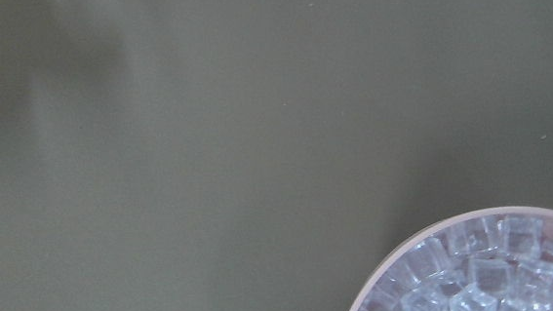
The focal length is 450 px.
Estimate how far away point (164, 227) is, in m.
0.337
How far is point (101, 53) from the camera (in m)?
0.350
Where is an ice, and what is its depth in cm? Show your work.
Pixel: (491, 274)
Edges: (468, 276), (510, 278)
Size in the image = √((510 - 468)² + (278 - 276)²) = 42 px
Actual size ≈ 2.4 cm
Depth = focal length · actual size / size in the image = 450 · 2.4 / 42 = 25.7 cm
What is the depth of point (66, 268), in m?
0.335
